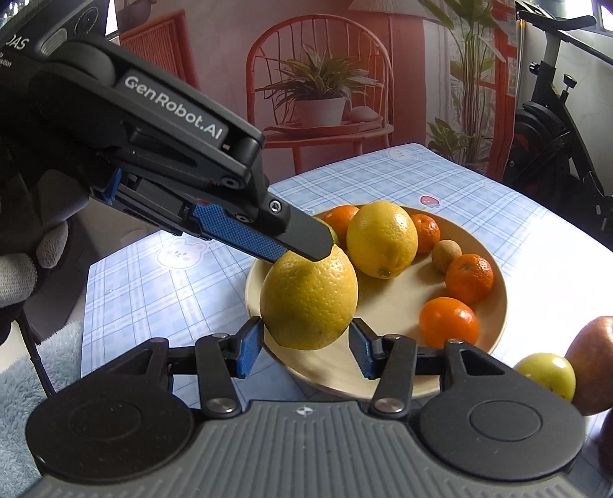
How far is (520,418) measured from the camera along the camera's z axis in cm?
4.2

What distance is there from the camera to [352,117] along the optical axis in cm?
73.9

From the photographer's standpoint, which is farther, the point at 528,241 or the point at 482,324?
the point at 528,241

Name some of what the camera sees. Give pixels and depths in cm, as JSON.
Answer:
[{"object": "plate", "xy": [498, 306], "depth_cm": 16.3}]

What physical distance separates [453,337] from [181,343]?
191 millimetres

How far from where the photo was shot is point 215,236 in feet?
0.503

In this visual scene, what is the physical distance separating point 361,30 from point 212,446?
0.847m

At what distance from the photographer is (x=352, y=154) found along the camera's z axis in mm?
811

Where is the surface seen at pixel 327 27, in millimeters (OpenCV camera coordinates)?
(59, -589, 574)

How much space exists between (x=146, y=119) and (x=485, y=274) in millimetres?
209

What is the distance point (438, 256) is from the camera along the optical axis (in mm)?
215

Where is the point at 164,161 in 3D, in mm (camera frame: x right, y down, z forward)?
(-47, -31, 84)

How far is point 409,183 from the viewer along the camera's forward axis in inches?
14.36

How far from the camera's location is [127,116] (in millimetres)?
62

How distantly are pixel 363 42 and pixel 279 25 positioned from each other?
225 mm

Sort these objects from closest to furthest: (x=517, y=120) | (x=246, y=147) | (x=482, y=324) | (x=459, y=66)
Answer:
(x=246, y=147) → (x=482, y=324) → (x=459, y=66) → (x=517, y=120)

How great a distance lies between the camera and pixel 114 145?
3.09 inches

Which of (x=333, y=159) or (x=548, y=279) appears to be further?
(x=333, y=159)
